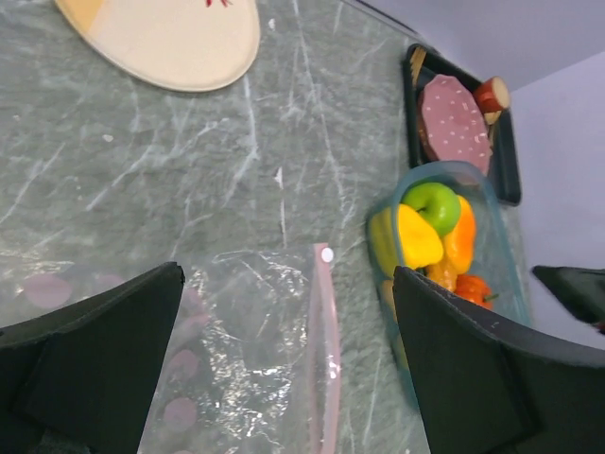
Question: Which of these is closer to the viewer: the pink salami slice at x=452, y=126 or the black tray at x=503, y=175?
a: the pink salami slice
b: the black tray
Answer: a

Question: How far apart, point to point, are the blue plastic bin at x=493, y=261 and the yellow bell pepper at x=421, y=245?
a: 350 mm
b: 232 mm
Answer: b

